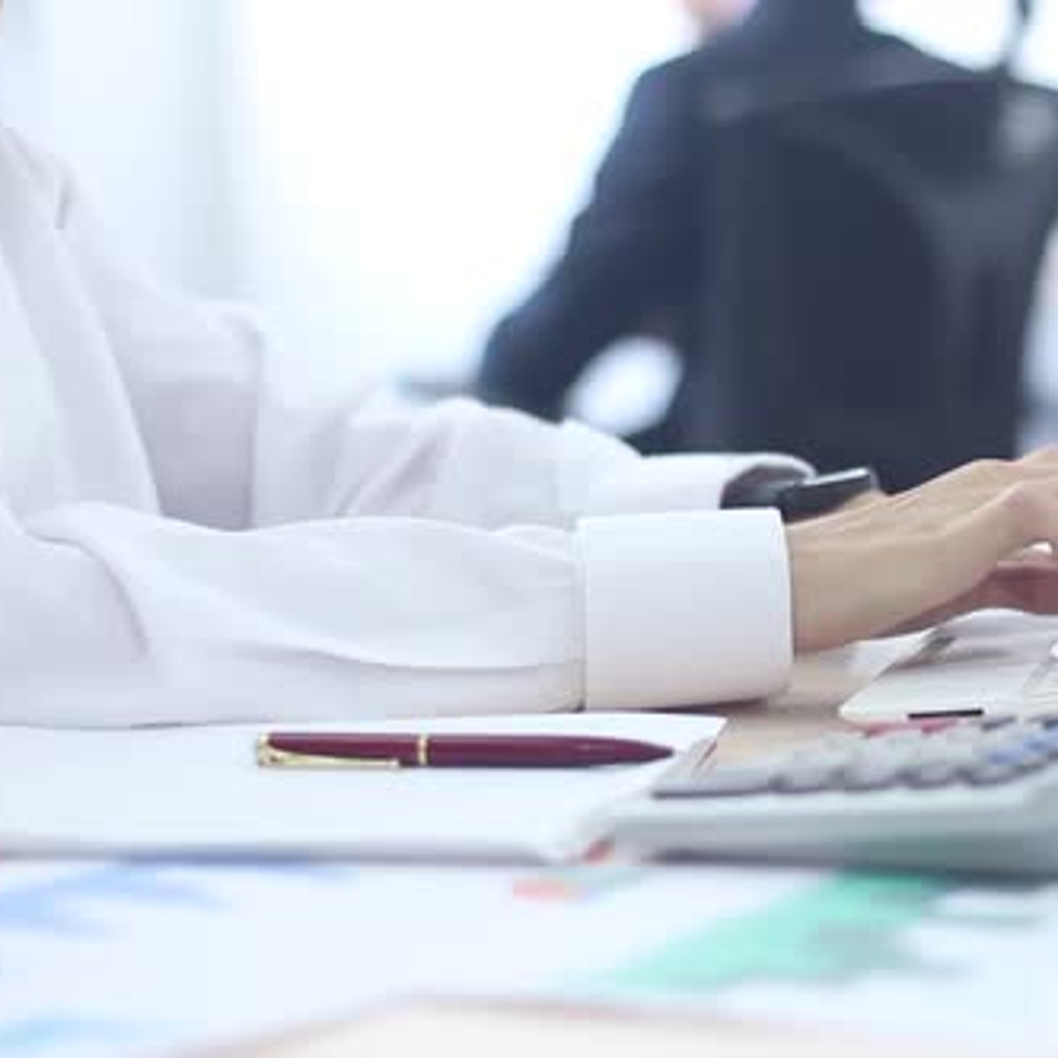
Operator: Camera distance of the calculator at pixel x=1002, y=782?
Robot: 1.20 meters
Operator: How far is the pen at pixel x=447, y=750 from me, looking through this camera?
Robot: 1.38 meters
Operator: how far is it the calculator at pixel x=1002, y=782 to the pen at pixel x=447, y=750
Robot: 0.24 meters
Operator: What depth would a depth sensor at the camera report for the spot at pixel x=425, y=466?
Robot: 1.91 meters
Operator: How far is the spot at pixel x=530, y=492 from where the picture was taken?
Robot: 1.85 meters
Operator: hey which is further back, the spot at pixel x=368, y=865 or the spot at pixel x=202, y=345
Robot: the spot at pixel x=202, y=345
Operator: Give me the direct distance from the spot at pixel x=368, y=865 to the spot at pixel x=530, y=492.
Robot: 0.60 meters
